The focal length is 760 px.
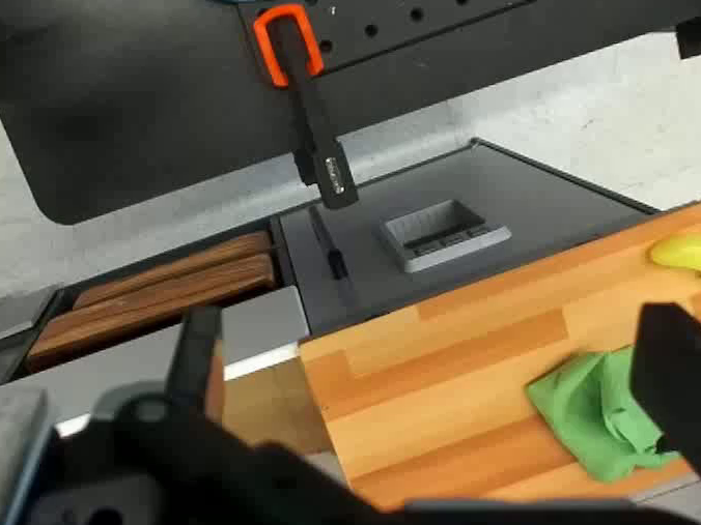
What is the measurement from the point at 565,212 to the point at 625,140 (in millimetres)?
551

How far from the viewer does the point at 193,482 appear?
0.09 m

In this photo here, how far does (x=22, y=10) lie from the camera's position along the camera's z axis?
0.40m

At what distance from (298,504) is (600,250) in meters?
0.61

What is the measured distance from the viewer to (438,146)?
119.3 cm

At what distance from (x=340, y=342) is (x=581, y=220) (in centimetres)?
26.0

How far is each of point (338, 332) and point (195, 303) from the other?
0.915 ft

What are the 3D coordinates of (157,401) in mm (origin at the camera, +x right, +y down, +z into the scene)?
(-29, 21, 114)

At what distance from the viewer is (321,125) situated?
41.5 cm

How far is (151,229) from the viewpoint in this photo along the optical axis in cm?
116.3

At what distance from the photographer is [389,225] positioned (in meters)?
0.89

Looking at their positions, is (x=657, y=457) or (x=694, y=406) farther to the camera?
(x=657, y=457)

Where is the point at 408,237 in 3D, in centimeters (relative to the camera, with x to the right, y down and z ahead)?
(6.5, -2.9, 87.5)

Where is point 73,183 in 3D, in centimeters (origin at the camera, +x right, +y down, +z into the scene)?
(-15.8, -4.5, 42.3)

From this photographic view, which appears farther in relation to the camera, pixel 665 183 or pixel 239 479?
pixel 665 183

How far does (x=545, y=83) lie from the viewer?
1190 millimetres

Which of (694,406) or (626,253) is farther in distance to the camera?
(626,253)

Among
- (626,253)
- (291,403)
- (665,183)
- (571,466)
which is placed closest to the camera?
(626,253)

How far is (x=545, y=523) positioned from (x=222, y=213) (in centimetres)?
110.2

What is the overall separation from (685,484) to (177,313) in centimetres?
54.0

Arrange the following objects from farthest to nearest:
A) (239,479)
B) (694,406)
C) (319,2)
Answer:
(319,2), (694,406), (239,479)

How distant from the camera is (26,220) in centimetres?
113.6

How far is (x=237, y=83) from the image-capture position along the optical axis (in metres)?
0.42
